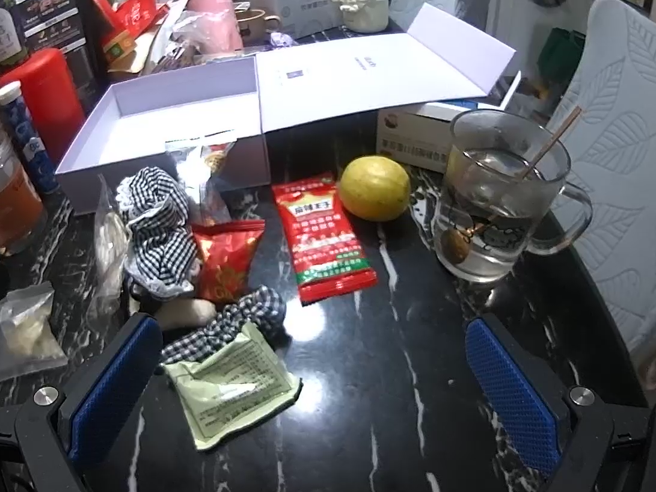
Prompt: Is the lemon at (375, 188) too wide to go between the gripper's fingers at their full opening of 4 cm? Reply YES or NO.
Response: YES

Prompt: hey, quick one: if someone slid the open white box at (152, 120) over to the pale green sachet at (232, 386), would it be getting closer to the camera or farther from it?
Response: Closer

Prompt: Is the black-and-white checked cloth at (160, 228) positioned on the right or on the left of the lemon at (375, 188), as seen in the image?
Response: Left

Prompt: Looking at this image, is the lemon at (375, 188) placed to the right or the left of the open white box at (152, 120)?
Response: Right

Prompt: Which way does the open white box at (152, 120) need to move relative to the camera to reach the lemon at (375, 188), farther or closer?
Response: Closer

Prompt: Would a robot that picked up the spoon at (459, 245) and carried it to the open white box at (152, 120) need to move it farther from the camera or closer to the camera?
Response: Farther

Prompt: Pretend the robot grabs the pale green sachet at (232, 386) and brings it to the spoon at (459, 245). Does the gripper carry it left or right in the frame?
Response: Right

